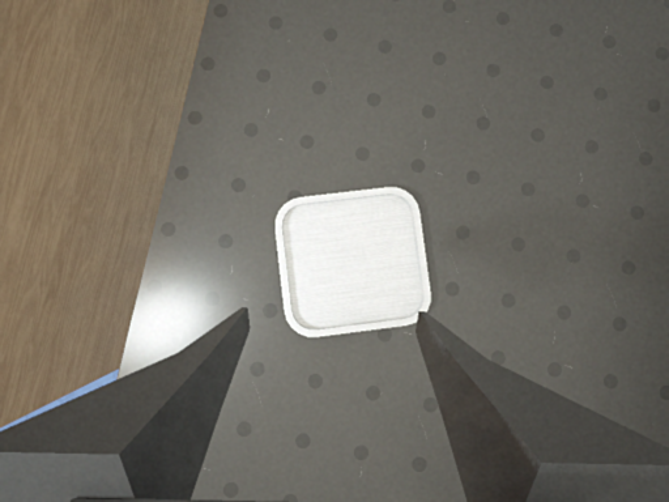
- How far away does the tray near x=352, y=262 sit from the point where this was shot in centimeters? Leave out the unit.
= 27.5
- Please report the distance between the lens and the surface at x=208, y=15. [centimeters] Leave out the unit.
= 28.6
- How far back from the lens is the surface at x=387, y=21 in centimeters? Leave out the unit.
= 29.0
- What is the distance between the camera and the surface at x=574, y=200 in centimeters? Leave out the unit.
= 28.6
- Is the surface at x=550, y=377 nearer the camera than the surface at x=111, y=260 is?
= Yes.
